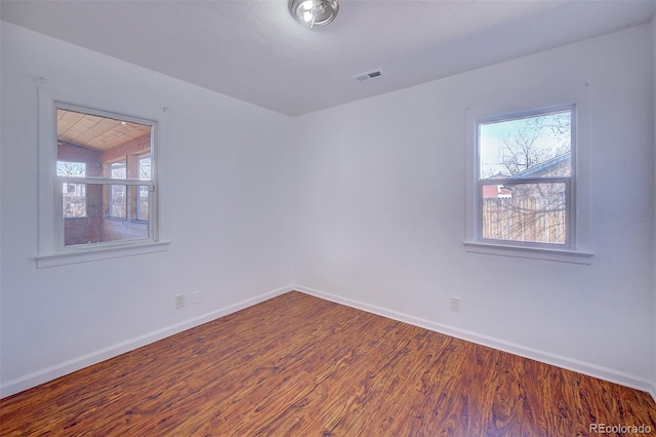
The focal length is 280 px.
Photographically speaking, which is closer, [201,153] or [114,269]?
[114,269]

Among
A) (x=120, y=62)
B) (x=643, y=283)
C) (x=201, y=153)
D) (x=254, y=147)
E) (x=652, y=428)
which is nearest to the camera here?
(x=652, y=428)

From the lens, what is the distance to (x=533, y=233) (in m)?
2.43

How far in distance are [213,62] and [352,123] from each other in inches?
66.4

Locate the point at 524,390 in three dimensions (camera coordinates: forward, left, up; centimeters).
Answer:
(201, -141, -124)

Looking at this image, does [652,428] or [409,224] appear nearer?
[652,428]

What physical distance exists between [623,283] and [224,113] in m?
3.97

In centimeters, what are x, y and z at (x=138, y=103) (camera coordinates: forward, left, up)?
(257, 174, 106)

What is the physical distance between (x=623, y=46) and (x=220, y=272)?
4.09 metres

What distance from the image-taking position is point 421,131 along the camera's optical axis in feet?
9.70

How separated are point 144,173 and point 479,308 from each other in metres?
3.46

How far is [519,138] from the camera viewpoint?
2.49 metres

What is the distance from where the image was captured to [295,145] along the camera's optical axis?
417 centimetres

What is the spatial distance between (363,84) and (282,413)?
9.79 ft

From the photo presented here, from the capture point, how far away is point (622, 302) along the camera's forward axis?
2.07 m

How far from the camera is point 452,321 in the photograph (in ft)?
9.27

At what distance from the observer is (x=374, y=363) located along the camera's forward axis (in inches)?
92.6

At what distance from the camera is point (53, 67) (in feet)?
6.95

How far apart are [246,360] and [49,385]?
140cm

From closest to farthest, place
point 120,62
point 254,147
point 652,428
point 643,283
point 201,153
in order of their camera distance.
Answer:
point 652,428, point 643,283, point 120,62, point 201,153, point 254,147

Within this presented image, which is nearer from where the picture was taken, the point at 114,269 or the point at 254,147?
the point at 114,269

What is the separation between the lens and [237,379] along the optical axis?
2154 mm

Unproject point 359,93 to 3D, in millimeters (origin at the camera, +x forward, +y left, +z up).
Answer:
(3211, -360, 1432)
